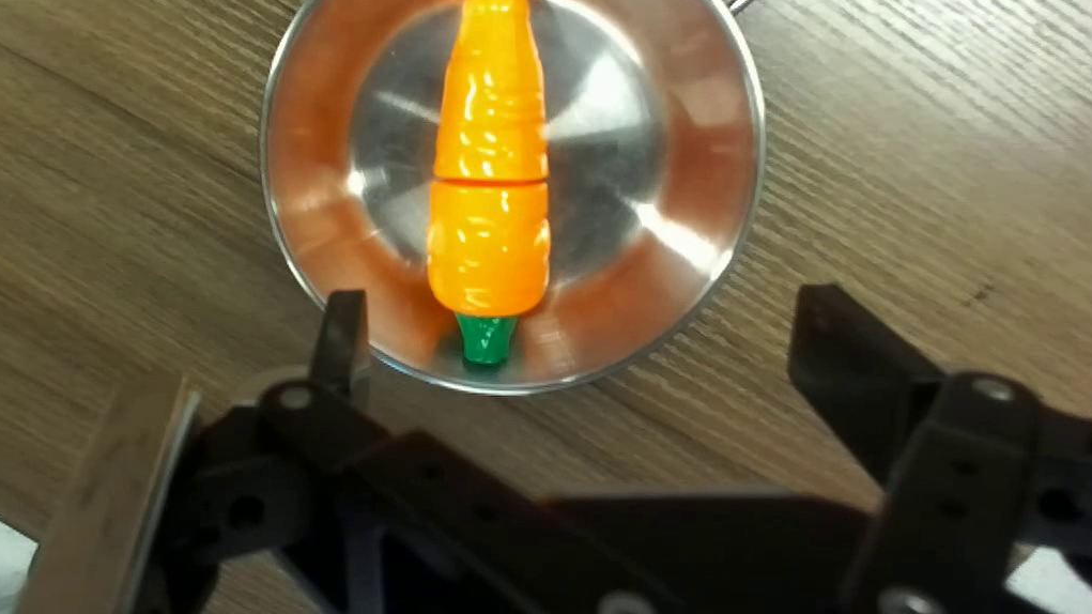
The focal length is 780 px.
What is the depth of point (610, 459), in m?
0.258
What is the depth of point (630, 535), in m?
0.088
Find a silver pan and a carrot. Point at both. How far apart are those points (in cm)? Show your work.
Silver pan: at (650, 77), depth ≈ 22.5 cm
Carrot: at (489, 193), depth ≈ 20.1 cm
Gap in the image plane ≈ 5.9 cm
Depth gap = 22.5 - 20.1 = 2.4 cm
Distance = sqrt(gap in the image plane^2 + depth gap^2) = sqrt(5.9^2 + 2.4^2) = 6.4 cm
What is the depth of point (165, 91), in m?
0.241
